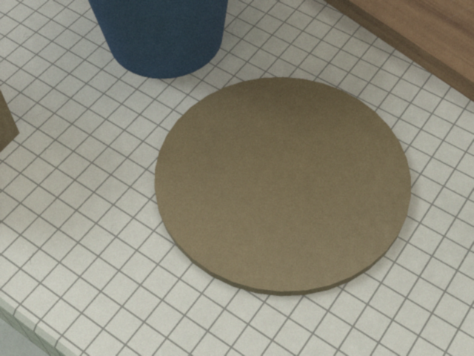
Question: Find the depth of the coaster at column 282, row 186.
[A] 12.2 centimetres [B] 26.4 centimetres
Answer: B

Question: Camera-to-pixel column 188, row 26 range?
[A] 27.3 centimetres [B] 17.2 centimetres
Answer: A

Question: Tell me how far into the scene pixel column 368, row 259 sits, measured from the camera.
[A] 37.9 centimetres [B] 24.7 centimetres
Answer: B

Question: What's the camera's distance to pixel column 6, row 241?
[A] 12.7 centimetres [B] 25.7 centimetres [C] 18.0 centimetres
Answer: B

Question: Is pixel column 235, row 35 at a shallower depth than pixel column 259, row 153?
[A] No [B] Yes
Answer: A

